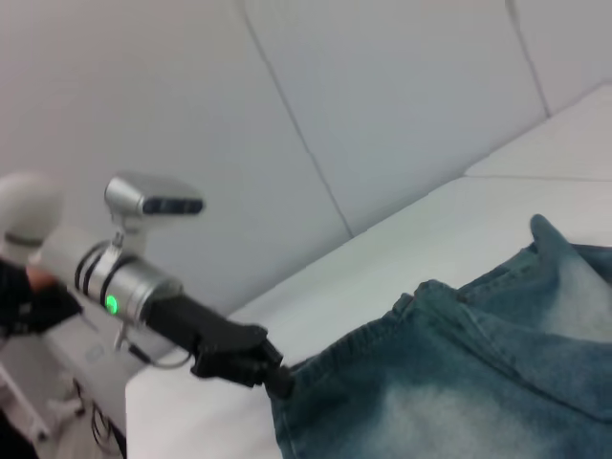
(1) What distance separates the blue-green denim shorts near (458, 383) from the camera in centimetres? Answer in a sentence.
Solution: From the viewpoint of this photo, the blue-green denim shorts near (458, 383) is 42.5 cm away.
(2) Give the depth of the surface at (411, 373) relative to the camera. Give it in centimetres. Answer in a sentence.
Solution: Along the camera's viewing axis, the surface at (411, 373) is 46.8 cm out.
(3) the camera and the white table near (382, 263) less than 50 cm apart?
Solution: Nope.
(4) Now find how far the blue-green denim shorts near (458, 383) is from the surface at (527, 104). Give it in centimetres. Answer in a sentence.
Solution: distance from the surface at (527, 104) to the blue-green denim shorts near (458, 383) is roughly 67.5 cm
(5) The white table near (382, 263) is how far from the surface at (428, 66) in centimetres? Answer in a sentence.
Solution: A string stretched from the surface at (428, 66) to the white table near (382, 263) would measure 35.2 cm.
(6) Between the surface at (411, 373) and the surface at (44, 383), what's the distance in centimetres? Answer in a sentence.
Solution: The 3D distance between the surface at (411, 373) and the surface at (44, 383) comes to 285.5 cm.
